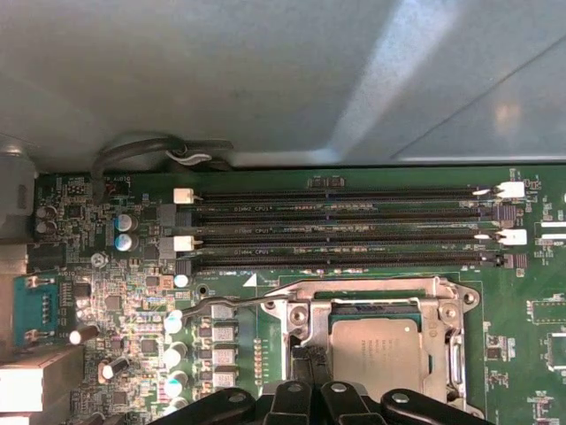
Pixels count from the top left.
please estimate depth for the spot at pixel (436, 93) 8.3 cm
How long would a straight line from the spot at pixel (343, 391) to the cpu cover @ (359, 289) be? 6.3 cm
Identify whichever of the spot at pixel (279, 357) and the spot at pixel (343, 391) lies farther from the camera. The spot at pixel (279, 357)
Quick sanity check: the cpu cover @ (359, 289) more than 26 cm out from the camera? No
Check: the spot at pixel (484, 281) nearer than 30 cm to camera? Yes
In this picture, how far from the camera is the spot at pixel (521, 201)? 16.7 cm
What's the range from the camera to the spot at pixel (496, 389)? 16.4 cm
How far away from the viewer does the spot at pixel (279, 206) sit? 16.7 cm
